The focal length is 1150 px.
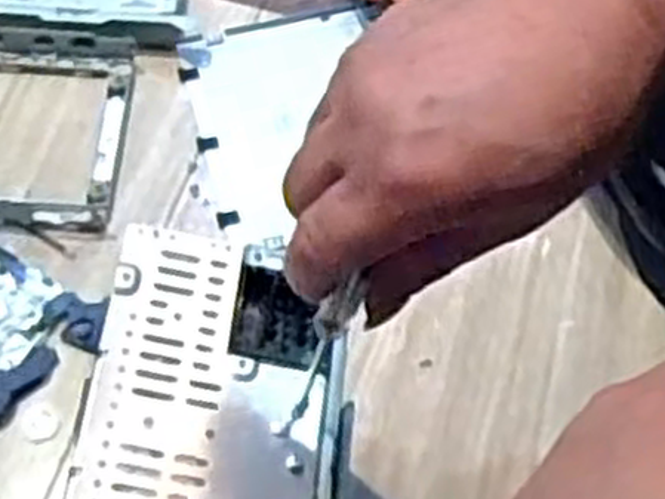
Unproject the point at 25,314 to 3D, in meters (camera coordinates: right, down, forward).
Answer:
(-0.188, 0.040, 0.691)

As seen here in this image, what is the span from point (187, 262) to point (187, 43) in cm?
34.3

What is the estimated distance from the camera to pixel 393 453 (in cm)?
66.5

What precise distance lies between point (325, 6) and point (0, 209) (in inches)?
11.18

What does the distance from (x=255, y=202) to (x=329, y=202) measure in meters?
0.40

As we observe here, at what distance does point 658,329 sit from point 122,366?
38.8 centimetres

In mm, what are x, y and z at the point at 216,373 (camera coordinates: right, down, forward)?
(-48, 52, 475)

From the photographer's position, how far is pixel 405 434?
671mm

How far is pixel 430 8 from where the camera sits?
0.34 metres

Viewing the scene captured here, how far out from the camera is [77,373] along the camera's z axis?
0.68m

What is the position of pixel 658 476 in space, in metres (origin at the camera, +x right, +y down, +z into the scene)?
(0.049, 0.035, 0.181)

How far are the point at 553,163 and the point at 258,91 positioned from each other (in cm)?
48.6

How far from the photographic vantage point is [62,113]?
2.538 feet

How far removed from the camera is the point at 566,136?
0.33m

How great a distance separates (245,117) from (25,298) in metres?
0.20

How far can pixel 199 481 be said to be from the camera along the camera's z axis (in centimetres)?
45.3

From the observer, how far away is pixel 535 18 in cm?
32.6

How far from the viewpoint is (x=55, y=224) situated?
2.384 ft

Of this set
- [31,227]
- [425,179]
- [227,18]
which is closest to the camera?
[425,179]

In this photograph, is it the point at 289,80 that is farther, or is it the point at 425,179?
the point at 289,80

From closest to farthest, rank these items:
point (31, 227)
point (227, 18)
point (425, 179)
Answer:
point (425, 179) → point (31, 227) → point (227, 18)

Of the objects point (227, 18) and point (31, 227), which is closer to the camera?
point (31, 227)
